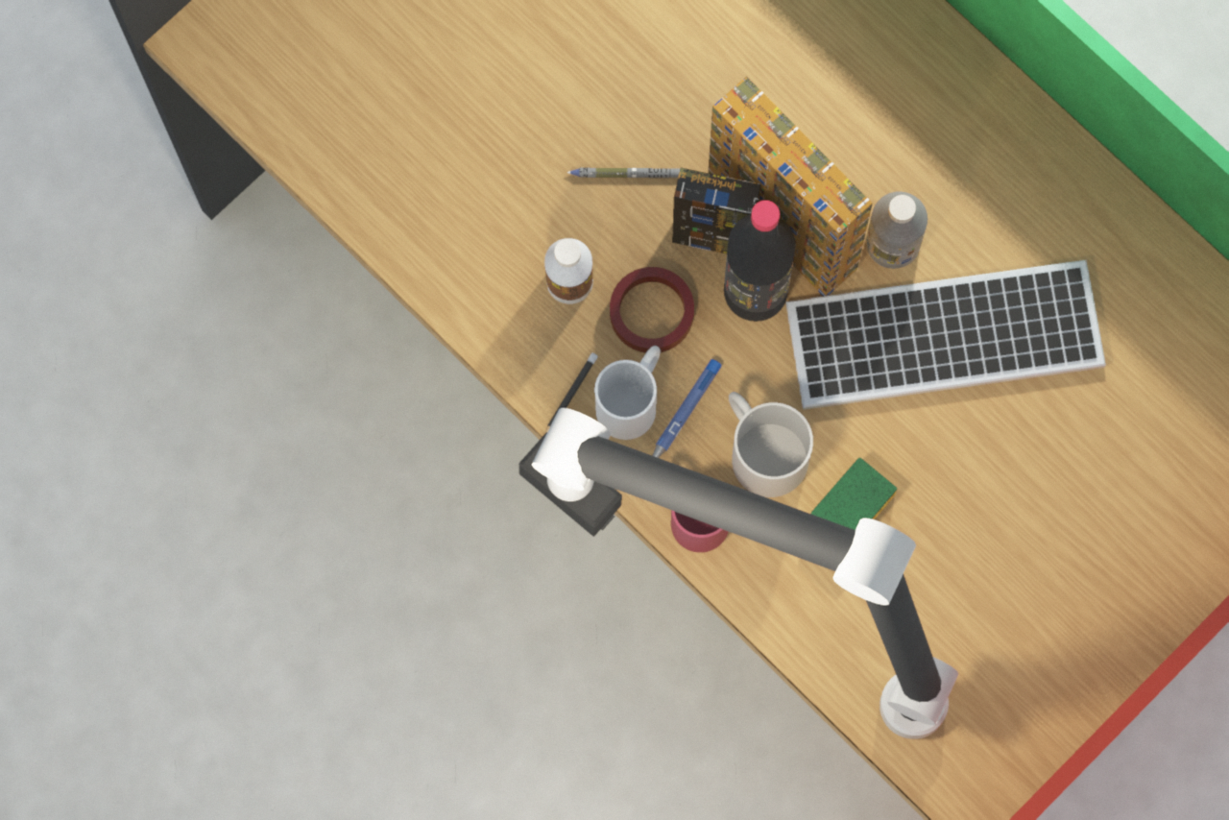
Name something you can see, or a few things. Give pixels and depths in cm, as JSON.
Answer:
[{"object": "mug", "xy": [770, 446], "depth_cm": 368.1}, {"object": "bottle", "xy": [568, 271], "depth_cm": 363.3}]

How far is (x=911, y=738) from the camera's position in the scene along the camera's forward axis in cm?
359.7

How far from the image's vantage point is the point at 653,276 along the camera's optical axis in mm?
3712

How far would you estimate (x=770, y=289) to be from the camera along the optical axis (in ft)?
11.800

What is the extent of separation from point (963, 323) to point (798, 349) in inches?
7.73

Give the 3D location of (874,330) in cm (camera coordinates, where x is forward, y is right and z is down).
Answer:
(370.1, 30.4, -9.3)

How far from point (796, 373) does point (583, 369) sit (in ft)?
0.821

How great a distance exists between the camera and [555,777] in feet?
14.047

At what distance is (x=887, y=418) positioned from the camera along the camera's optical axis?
3.693 meters

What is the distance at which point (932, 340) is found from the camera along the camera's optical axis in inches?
145.57

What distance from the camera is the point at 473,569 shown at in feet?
14.276

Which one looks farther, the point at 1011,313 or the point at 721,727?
the point at 721,727

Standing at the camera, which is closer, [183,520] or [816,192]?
[816,192]

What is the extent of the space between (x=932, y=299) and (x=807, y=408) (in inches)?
7.78

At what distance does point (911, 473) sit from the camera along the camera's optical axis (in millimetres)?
3676

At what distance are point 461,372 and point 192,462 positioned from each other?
39.4 centimetres

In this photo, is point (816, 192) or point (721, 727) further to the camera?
point (721, 727)

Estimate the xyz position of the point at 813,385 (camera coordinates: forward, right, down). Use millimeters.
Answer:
(3685, 233, -29)
